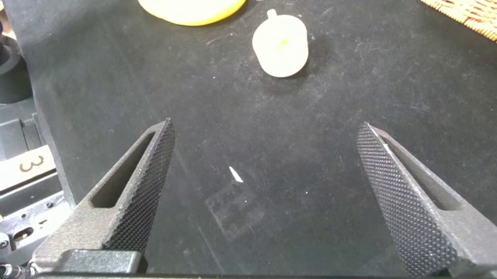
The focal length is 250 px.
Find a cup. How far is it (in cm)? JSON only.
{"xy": [281, 49], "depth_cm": 25.9}
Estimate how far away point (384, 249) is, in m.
0.206
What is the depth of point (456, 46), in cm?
23.8
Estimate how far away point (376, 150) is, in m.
0.115
